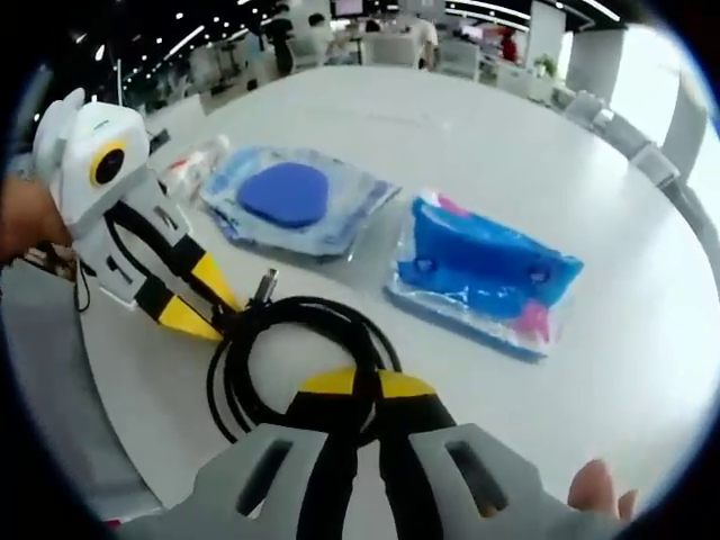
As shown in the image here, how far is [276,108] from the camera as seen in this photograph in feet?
1.469

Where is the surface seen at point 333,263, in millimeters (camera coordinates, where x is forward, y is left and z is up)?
(183, 24, 1)

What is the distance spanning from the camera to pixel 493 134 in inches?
12.69

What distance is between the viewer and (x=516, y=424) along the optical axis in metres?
0.104

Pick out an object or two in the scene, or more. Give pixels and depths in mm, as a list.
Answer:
- blue packet (483, 269): 153 mm

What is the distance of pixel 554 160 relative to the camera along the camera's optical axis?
28.6 centimetres

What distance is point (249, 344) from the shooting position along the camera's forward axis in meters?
0.137

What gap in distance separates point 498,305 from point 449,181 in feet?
0.496

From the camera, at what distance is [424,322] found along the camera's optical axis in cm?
15.2

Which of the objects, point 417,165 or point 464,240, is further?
point 417,165

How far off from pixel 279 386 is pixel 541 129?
0.651 meters

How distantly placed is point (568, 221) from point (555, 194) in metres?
0.051

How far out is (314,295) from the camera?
168 millimetres

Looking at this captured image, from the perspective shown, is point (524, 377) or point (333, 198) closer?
point (524, 377)

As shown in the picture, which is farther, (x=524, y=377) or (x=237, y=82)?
(x=237, y=82)

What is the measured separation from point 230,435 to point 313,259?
0.471ft

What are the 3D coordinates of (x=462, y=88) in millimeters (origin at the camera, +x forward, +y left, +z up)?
(530, -295, 534)

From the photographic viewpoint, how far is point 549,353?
0.125 m
